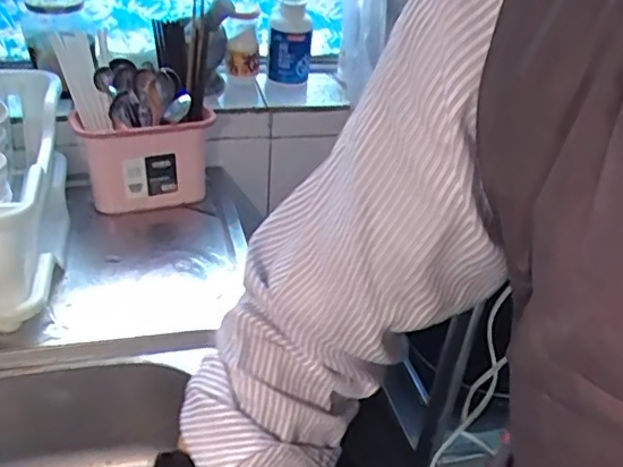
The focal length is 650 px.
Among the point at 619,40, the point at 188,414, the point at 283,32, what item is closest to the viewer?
the point at 619,40

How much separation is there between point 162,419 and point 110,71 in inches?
18.84

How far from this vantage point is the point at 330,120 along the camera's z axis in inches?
43.06

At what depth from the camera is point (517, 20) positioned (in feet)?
0.728

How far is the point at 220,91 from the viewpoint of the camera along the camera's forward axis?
41.39 inches

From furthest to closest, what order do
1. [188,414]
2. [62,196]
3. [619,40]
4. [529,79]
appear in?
[62,196]
[188,414]
[529,79]
[619,40]

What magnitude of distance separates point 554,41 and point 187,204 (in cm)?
81.9

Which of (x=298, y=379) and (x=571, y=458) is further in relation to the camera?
(x=298, y=379)

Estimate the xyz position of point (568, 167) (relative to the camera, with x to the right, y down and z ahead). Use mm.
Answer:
(81, -21, 205)

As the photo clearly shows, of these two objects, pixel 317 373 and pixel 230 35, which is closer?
pixel 317 373

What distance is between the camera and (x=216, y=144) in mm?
1003

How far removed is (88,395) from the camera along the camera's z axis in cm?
72.4

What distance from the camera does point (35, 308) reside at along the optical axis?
0.697 m

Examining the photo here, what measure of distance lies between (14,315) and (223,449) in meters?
0.421

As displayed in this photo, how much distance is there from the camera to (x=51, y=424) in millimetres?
732

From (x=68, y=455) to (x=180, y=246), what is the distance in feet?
0.933

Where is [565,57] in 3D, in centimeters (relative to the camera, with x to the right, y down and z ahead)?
(7.9, -5.4, 20.0)

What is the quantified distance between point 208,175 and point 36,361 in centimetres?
40.2

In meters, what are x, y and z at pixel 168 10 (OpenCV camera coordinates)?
(-0.230, -0.358, 1.040)

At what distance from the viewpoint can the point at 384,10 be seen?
83.5cm

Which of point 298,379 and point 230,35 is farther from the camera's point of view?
point 230,35

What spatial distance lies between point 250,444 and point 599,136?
0.254m

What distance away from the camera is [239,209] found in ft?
3.423
